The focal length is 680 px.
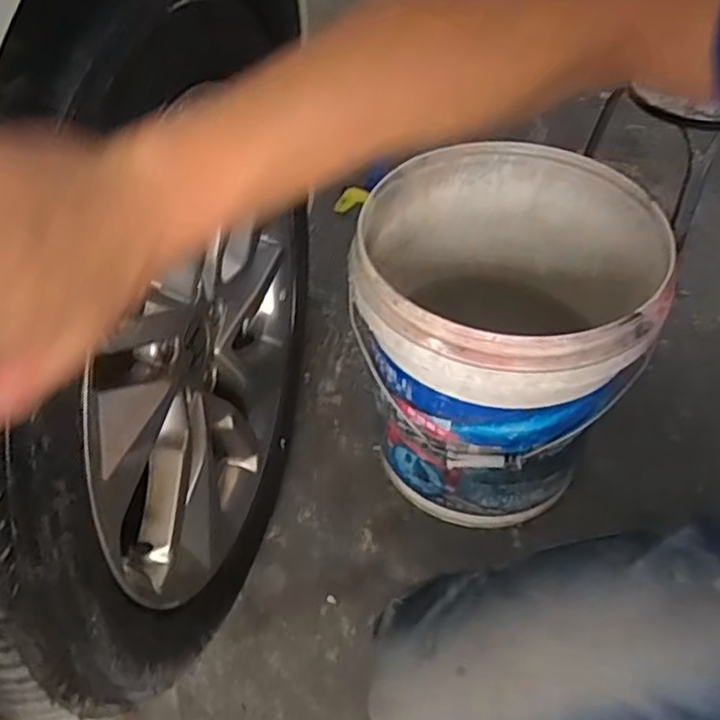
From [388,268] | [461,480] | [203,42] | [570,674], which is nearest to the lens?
[570,674]

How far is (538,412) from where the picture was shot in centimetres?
63.8

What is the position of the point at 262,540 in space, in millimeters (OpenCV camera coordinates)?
(-116, 214, 805)

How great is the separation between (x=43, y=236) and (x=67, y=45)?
0.364 meters

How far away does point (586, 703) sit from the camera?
18.59 inches

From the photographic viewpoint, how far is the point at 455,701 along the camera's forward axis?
48.4cm

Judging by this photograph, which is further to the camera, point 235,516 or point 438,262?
point 438,262

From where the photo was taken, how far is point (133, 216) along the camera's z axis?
28.6 centimetres

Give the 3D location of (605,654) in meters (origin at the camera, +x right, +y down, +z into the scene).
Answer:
(0.171, 0.205, 0.470)

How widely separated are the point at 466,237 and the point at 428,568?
395mm

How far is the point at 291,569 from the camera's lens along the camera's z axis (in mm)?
797

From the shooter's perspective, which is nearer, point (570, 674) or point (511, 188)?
point (570, 674)

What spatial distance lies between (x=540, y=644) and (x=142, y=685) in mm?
302

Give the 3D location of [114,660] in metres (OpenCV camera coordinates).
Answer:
(-0.169, 0.207, 0.466)

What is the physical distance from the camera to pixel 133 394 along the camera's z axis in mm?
492

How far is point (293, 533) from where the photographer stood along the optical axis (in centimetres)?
82.8

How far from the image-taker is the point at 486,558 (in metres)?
0.808

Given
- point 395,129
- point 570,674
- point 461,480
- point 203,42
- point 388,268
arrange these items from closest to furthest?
point 395,129
point 570,674
point 203,42
point 461,480
point 388,268

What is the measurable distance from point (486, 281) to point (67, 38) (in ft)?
1.705

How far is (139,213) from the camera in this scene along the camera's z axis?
0.286 m

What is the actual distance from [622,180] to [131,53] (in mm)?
481

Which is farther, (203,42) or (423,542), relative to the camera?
(423,542)

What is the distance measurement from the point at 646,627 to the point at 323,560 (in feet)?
1.399
